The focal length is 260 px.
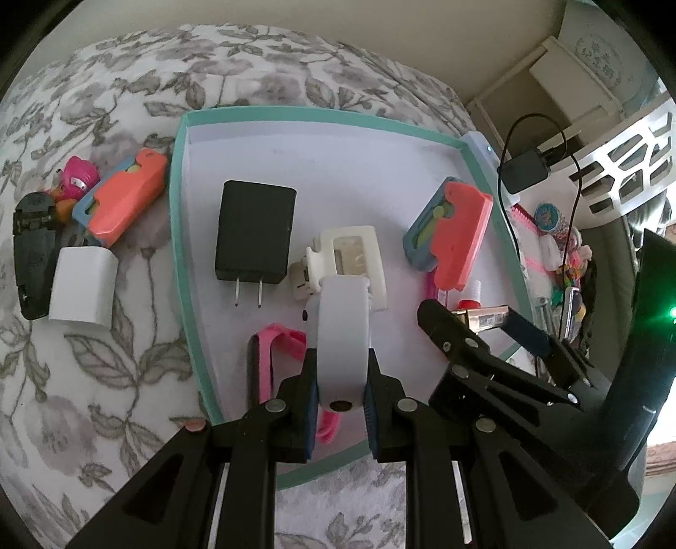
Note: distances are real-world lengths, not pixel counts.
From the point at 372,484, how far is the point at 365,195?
0.220 m

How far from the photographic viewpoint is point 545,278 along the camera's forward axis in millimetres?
352

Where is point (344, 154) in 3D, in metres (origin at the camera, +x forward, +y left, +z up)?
(0.196, -0.006, 0.114)

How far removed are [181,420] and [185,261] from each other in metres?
0.091

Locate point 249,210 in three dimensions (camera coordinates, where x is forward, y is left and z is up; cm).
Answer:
(12.5, 4.5, 4.2)

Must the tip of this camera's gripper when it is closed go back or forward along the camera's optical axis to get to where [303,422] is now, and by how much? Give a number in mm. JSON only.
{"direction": "back", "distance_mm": 57}

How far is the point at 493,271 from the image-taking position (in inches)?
9.72

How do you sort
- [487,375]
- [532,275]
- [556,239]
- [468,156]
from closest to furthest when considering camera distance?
[487,375] → [468,156] → [532,275] → [556,239]

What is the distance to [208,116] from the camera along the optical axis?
0.131m

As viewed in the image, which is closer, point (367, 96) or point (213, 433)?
point (213, 433)

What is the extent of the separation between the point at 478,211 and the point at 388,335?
10.1 centimetres

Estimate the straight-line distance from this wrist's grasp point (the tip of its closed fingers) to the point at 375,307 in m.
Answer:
0.035

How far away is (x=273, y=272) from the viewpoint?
0.418 feet

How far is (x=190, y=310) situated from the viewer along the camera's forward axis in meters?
0.114

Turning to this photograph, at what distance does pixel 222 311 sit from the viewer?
0.137m

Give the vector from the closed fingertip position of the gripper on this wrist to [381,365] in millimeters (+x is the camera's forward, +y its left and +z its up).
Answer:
(38, -30, -16)

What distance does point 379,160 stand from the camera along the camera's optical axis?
0.210 metres

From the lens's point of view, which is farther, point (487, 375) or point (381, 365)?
point (381, 365)

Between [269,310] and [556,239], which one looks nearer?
[269,310]

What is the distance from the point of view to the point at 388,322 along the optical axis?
7.00 inches

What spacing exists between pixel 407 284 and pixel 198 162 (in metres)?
0.177

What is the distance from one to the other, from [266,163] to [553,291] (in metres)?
0.506

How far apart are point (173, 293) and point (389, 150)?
21.8 cm

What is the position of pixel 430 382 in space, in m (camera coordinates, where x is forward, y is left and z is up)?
(0.182, -0.072, -0.071)

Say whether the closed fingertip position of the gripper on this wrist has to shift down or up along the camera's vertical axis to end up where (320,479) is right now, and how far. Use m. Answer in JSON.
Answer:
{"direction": "down", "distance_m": 0.088}

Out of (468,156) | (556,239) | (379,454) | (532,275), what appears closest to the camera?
(379,454)

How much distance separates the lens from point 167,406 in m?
0.114
